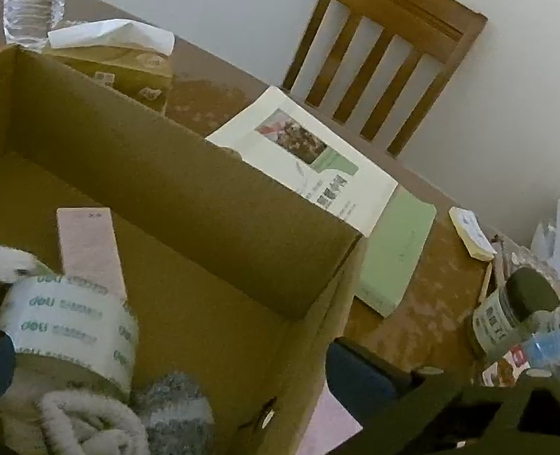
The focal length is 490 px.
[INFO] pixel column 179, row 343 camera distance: 33 centimeters.
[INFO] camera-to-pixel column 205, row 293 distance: 36 centimeters.
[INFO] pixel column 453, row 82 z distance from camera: 115 centimeters.
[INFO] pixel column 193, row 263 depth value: 37 centimeters.
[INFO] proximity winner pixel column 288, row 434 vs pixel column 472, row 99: Pixel column 288, row 434.
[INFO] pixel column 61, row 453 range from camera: 20 centimeters.
